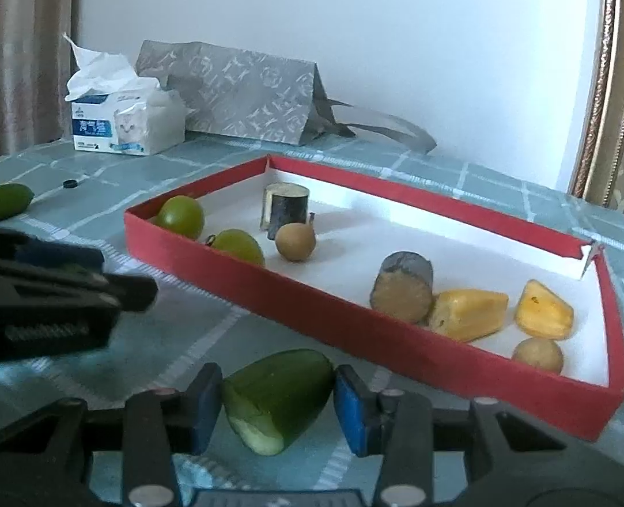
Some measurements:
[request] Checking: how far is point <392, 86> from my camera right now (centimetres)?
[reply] Point <392, 86> sits about 78.5 centimetres away.
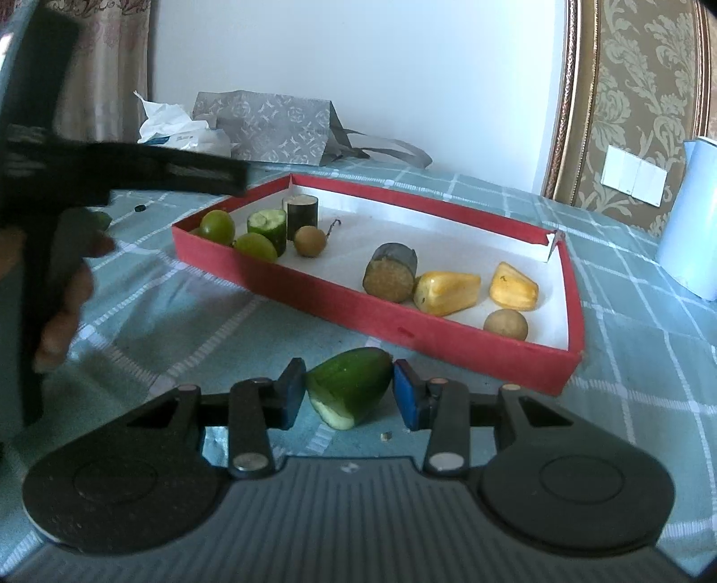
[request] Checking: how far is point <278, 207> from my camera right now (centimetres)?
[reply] Point <278, 207> sits about 38.2 centimetres away.
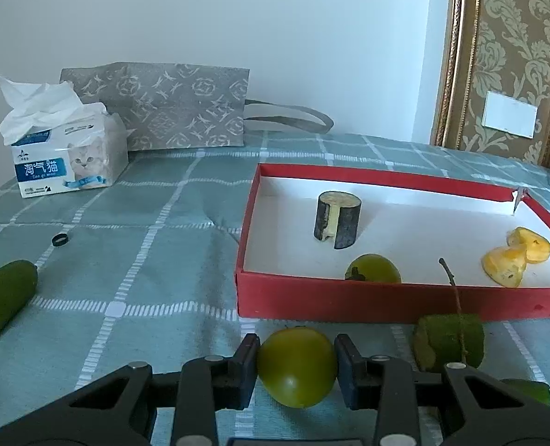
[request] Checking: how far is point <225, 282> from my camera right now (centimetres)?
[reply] Point <225, 282> sits about 23.2 centimetres away.
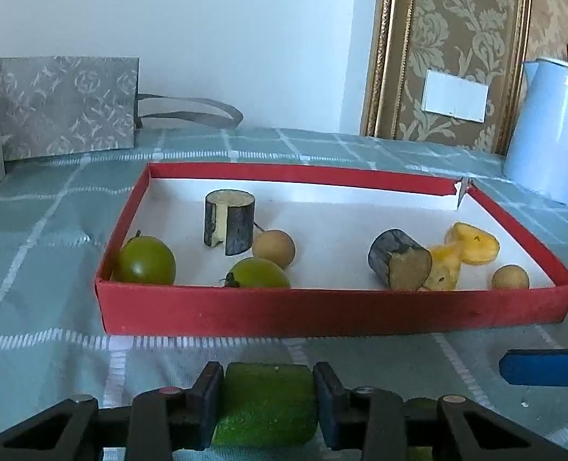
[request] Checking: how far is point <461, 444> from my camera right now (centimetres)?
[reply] Point <461, 444> sits about 6.8 centimetres away.
